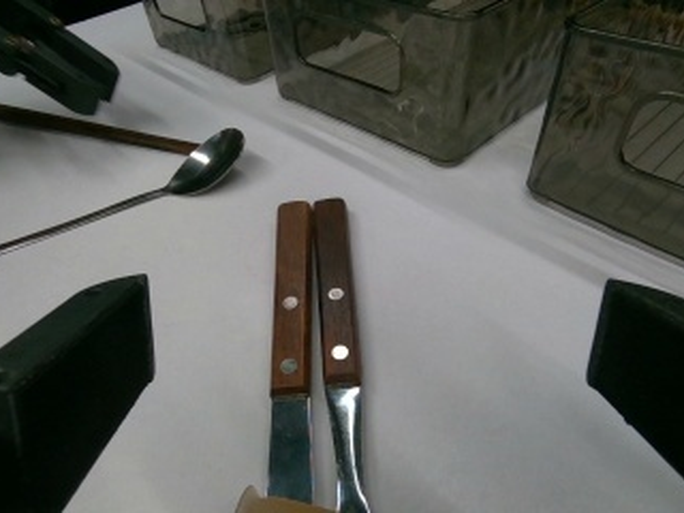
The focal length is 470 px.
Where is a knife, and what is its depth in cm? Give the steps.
Location: (289, 387)
Edge pixels: (272, 352), (311, 352)
Size in pixels = 311 − 272 = 39 px
Physical size ≈ 1.4 cm
Depth = focal length × physical size ÷ size in pixels = 470 × 1.4 ÷ 39 = 16.9 cm
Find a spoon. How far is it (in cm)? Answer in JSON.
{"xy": [204, 167], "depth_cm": 24.7}
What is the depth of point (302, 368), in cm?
15.7
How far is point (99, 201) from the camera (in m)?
0.259
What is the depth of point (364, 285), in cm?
19.4
